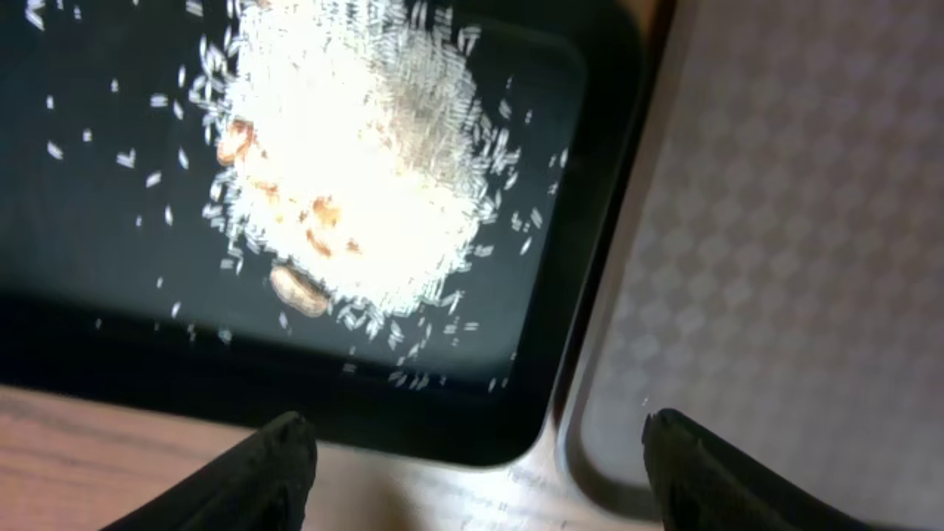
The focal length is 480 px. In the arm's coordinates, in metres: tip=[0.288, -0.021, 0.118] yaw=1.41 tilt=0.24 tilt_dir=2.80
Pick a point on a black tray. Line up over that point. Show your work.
Black tray: at (466, 422)
Where the gripper would land: (461, 281)
Offset right in the picture ≈ 0.002 m
Offset up in the picture ≈ -0.064 m
Picture right, in the arm's axes = (cos(yaw), sin(yaw)) = (cos(1.41), sin(1.41)) = (0.160, 0.987)
Picture up, in the arm's axes = (-sin(yaw), cos(yaw)) = (-0.987, 0.160)
Move = offset right × picture right + offset up × picture up = 0.002 × (0.160, 0.987) + (-0.064) × (-0.987, 0.160) = (0.063, -0.008) m
Goal = tip + move = (0.288, -0.021) + (0.063, -0.008) = (0.351, -0.029) m
Distance to move = √(0.063² + (-0.008)²) = 0.064 m
Lined up before the move (within 0.02 m)? 0.064 ≥ 0.02, so no
